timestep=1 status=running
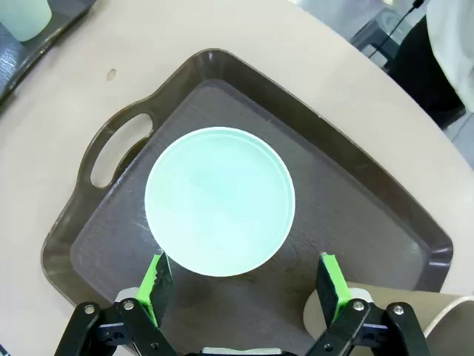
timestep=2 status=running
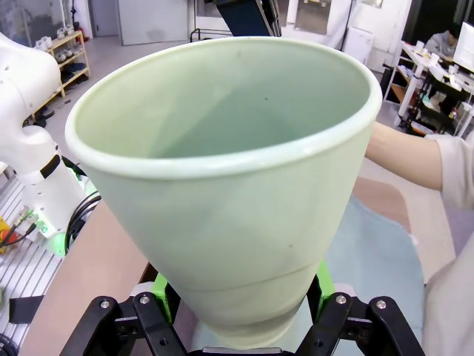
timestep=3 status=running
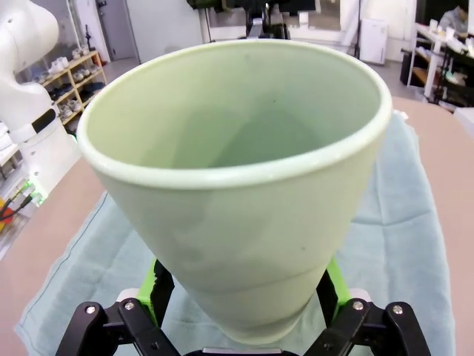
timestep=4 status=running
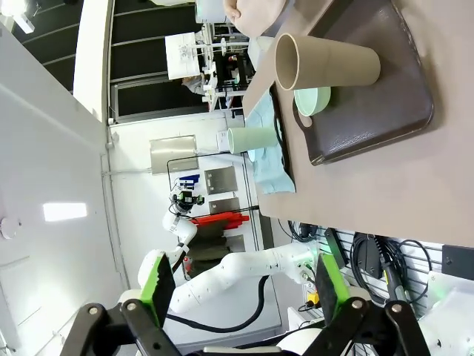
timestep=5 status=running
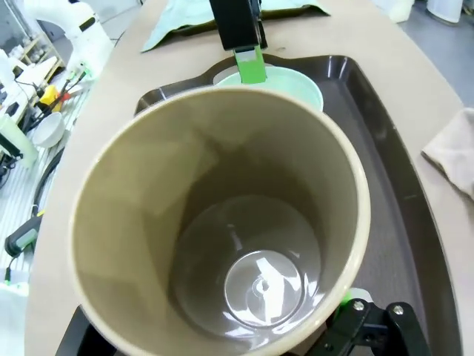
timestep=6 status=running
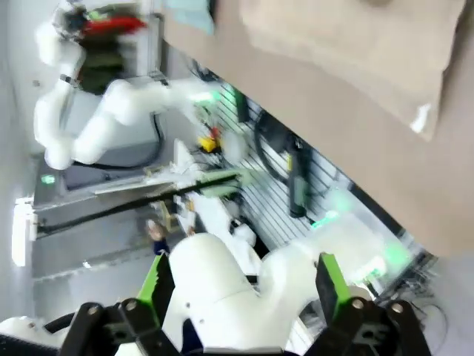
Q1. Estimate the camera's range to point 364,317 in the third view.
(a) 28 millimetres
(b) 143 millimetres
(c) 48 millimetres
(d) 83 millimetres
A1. (d)

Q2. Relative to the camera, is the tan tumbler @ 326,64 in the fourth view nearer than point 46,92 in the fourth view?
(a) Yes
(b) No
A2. (a)

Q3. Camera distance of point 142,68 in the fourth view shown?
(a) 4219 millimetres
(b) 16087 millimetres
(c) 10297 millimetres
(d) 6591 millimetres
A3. (a)

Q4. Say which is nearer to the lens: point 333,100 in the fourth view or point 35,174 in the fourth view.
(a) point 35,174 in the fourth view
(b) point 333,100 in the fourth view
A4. (b)

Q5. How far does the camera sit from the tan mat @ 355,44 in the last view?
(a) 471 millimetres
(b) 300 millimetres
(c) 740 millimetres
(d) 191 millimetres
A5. (b)

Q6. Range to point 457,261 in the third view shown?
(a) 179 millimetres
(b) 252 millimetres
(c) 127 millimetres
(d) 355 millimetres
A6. (a)

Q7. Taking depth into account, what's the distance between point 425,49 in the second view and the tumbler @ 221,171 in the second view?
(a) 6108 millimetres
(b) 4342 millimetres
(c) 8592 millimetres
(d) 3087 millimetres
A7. (d)

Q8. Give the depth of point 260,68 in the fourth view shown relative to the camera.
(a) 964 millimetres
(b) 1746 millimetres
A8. (a)

